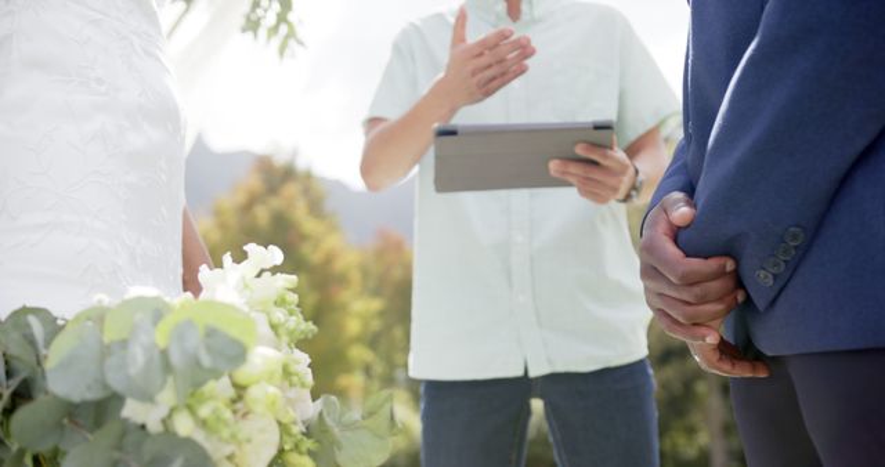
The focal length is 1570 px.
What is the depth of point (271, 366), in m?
1.259
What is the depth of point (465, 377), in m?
2.309
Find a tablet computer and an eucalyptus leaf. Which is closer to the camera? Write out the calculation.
Tablet computer: pixel (509, 154), depth ~ 226.0 cm
Eucalyptus leaf: pixel (136, 362), depth ~ 119.5 cm
Depths: 119.5 < 226.0
Closer to the camera: eucalyptus leaf
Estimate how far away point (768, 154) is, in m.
1.417
